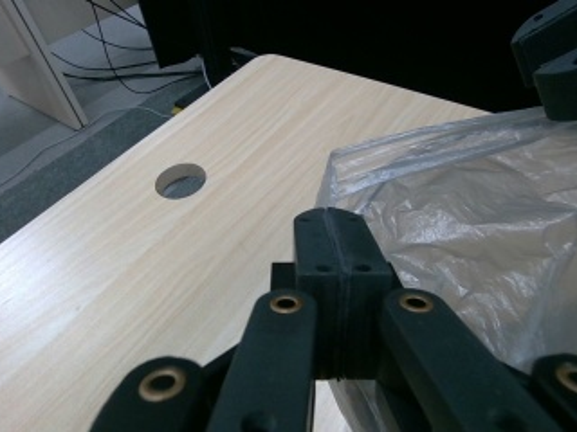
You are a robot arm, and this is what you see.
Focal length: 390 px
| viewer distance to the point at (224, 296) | 11.7 inches |
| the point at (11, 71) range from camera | 63.0 inches |
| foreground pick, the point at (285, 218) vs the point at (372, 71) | the point at (285, 218) |
